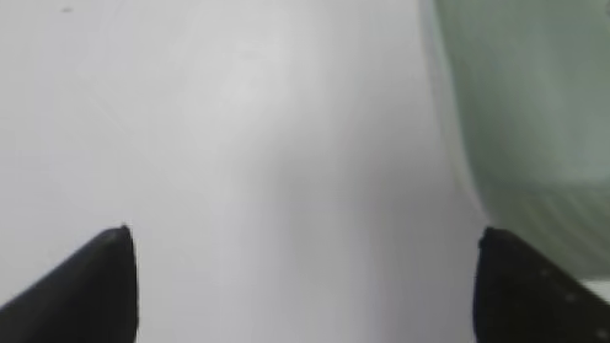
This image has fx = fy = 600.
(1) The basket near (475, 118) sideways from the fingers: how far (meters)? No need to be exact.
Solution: right 0.08 m
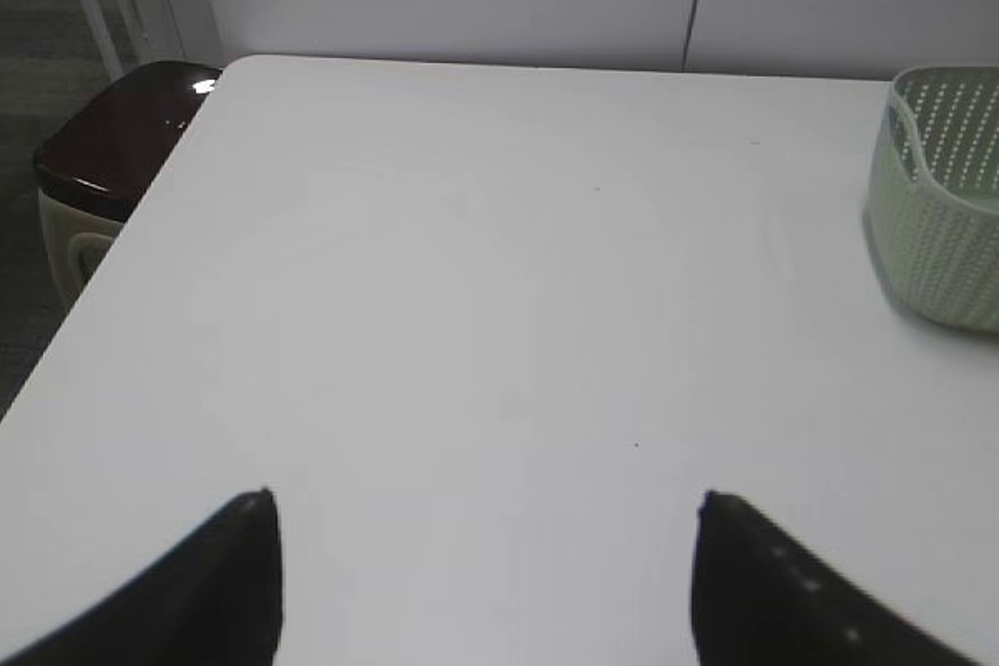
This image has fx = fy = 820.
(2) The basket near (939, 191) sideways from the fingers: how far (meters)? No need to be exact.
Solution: right 0.23 m
